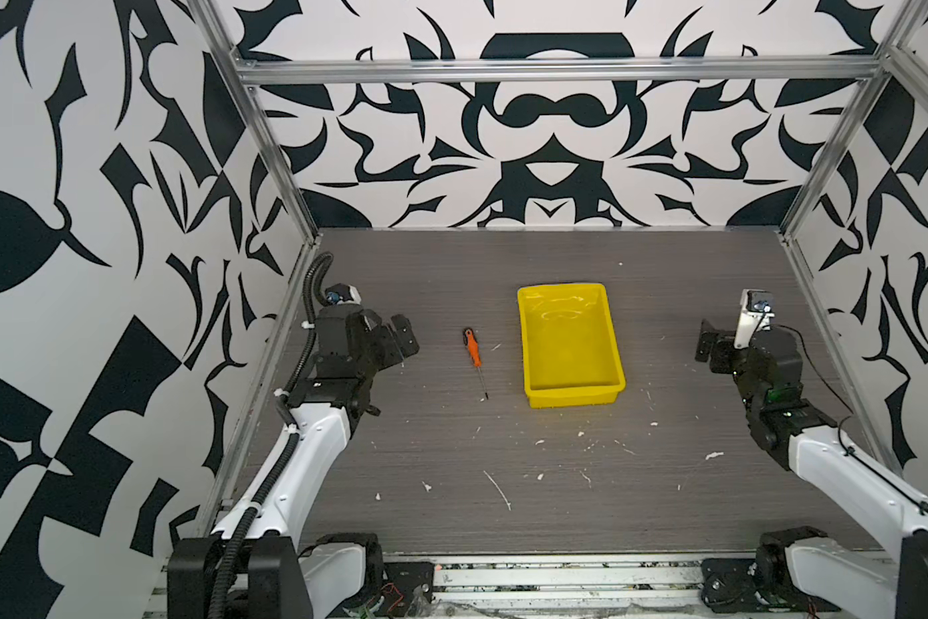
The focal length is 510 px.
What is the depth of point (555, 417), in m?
0.932
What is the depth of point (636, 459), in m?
0.883
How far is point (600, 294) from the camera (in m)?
1.032
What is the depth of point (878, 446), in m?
0.943
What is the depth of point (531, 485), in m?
0.856
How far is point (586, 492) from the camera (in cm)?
85.4
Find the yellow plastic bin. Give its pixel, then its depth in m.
(571, 349), 1.025 m
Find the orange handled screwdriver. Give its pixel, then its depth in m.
(475, 352), 1.003 m
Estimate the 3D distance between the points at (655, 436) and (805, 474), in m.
0.341
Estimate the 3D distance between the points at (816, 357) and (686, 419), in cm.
32.6
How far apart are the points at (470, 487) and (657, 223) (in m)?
0.775
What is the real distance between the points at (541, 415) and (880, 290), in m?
0.686
